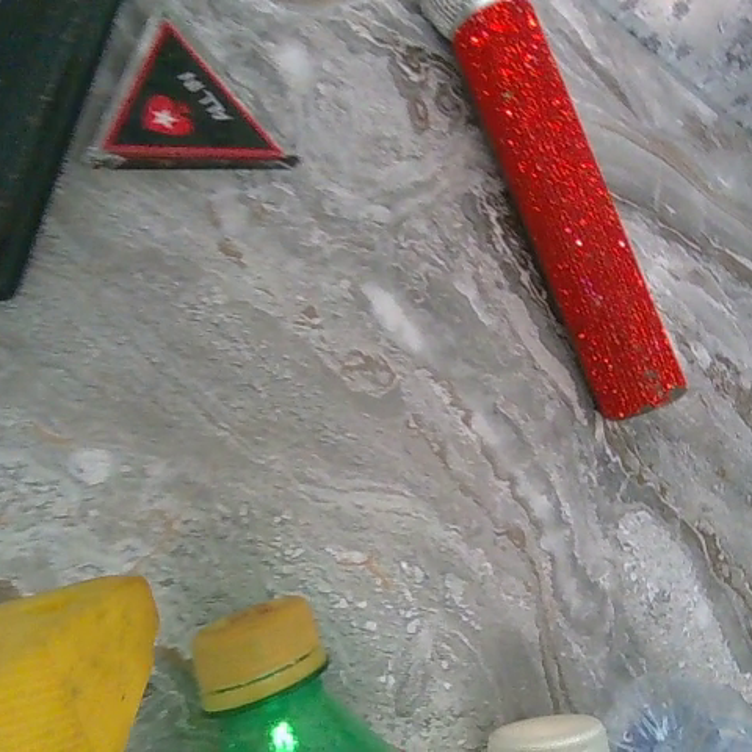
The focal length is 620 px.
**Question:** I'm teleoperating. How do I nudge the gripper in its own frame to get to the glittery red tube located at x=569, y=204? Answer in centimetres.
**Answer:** 4.6 cm to the right, 2.6 cm up and 19.6 cm forward

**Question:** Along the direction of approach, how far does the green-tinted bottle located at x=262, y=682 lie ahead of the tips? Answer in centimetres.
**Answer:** 2.9 cm

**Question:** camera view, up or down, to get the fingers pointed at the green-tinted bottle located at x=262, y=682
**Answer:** down

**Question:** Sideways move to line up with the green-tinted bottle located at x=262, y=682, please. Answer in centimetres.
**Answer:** 4.6 cm to the left

